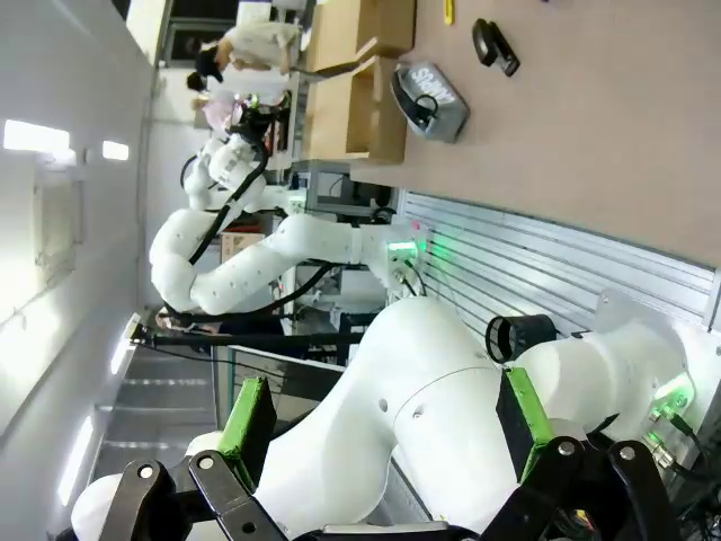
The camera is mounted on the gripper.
Nearer to camera: pixel (156,427), or pixel (225,152)?
Answer: Pixel (225,152).
Using depth, how far is pixel (123,180) from pixel (225,152)?
Answer: 427.1 centimeters.
Please tell me whether pixel (158,416) or pixel (540,205) is farther from the camera.
Answer: Pixel (158,416).
Of the two, pixel (648,41) and pixel (432,183), which is closest to the camera?
Answer: Pixel (648,41).
What is the depth value of pixel (123,180)?
Answer: 439.9 centimeters.
Measure pixel (540,205) to pixel (432,183), straight line.
Answer: 31.5 centimeters.
